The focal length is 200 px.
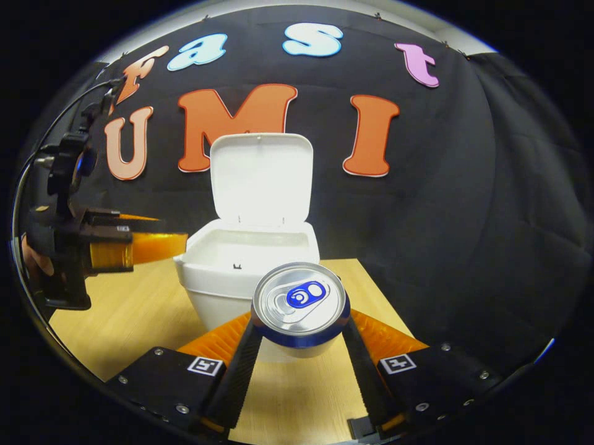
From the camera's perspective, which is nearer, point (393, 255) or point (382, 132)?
point (382, 132)

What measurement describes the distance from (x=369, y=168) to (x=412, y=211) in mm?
231

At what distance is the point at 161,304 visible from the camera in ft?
1.314

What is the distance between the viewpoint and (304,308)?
10.0cm

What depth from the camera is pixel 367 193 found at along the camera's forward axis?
1.872ft

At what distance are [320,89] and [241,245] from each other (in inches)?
19.26

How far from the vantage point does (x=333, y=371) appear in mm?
256

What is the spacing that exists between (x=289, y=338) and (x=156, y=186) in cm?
66.6

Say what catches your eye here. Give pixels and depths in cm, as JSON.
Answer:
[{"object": "pop can", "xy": [301, 306], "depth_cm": 10.0}]

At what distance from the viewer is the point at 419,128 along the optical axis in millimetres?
452

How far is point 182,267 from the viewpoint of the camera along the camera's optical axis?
189 mm

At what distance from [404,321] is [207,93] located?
1.170 metres

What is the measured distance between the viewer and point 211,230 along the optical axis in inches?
12.59

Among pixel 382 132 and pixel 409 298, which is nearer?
pixel 382 132

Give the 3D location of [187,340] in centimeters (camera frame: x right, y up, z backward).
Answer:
(-23.6, -28.2, -30.2)

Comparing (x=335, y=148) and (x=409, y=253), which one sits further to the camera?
(x=409, y=253)

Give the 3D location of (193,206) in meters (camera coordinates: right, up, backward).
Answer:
(-0.328, 0.061, -0.567)

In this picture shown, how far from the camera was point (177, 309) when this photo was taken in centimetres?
39.5
